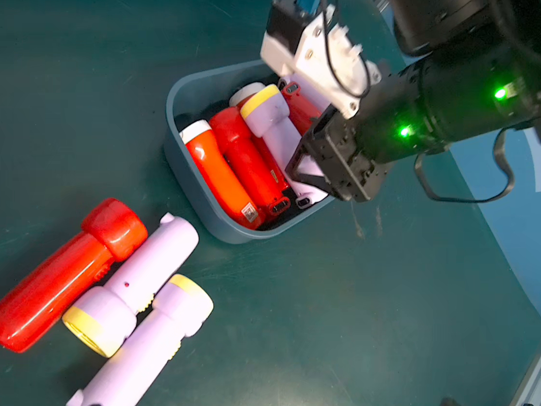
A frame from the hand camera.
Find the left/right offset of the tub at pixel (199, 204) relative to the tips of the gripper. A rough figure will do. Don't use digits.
Seven centimetres to the left.

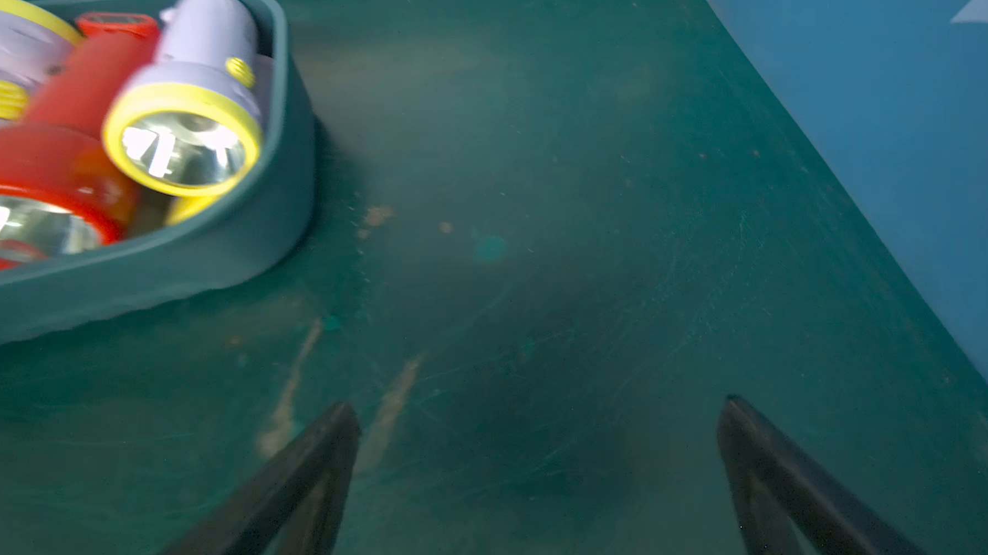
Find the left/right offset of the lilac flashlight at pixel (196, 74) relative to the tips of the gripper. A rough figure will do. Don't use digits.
Fourteen centimetres to the left.

